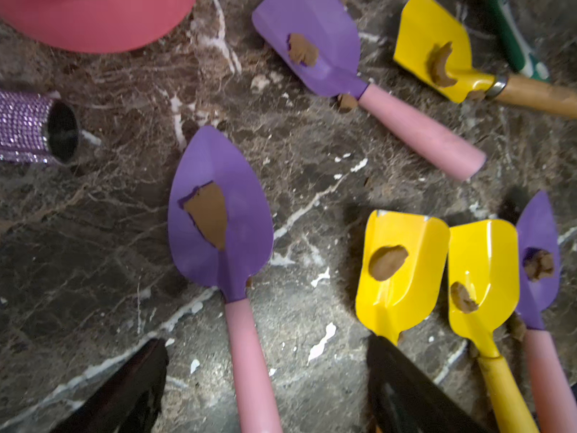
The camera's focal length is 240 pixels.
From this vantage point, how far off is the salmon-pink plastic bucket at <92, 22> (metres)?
0.129 m
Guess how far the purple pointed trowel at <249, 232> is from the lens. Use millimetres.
174 mm
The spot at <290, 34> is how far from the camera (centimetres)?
18.5 cm
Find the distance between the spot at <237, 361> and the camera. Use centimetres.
15.6 cm
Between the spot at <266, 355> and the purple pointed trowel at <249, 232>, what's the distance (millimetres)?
85 mm
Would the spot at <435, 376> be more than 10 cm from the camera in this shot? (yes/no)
Yes
